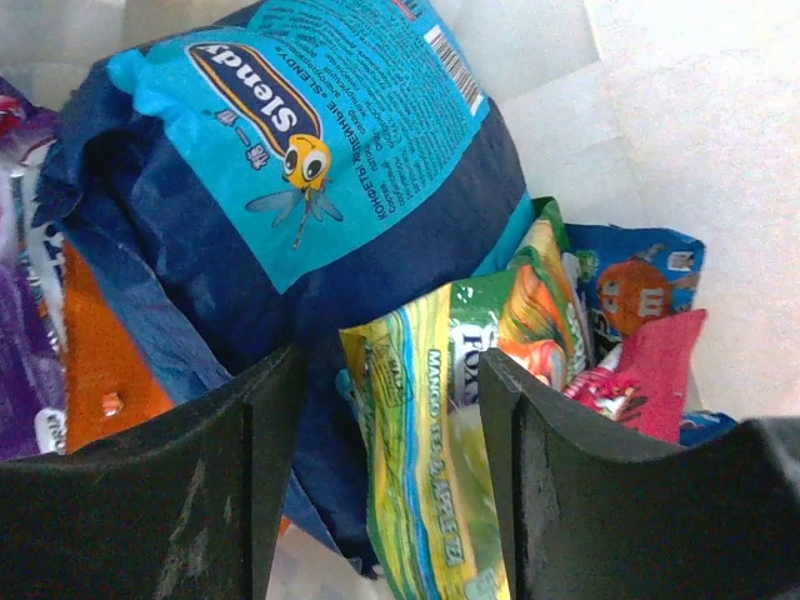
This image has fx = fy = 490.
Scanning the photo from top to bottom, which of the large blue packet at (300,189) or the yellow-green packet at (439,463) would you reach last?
the yellow-green packet
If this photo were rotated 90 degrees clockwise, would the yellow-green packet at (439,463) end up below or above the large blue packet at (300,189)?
below
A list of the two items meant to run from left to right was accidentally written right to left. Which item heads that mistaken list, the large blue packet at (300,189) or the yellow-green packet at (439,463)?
the yellow-green packet
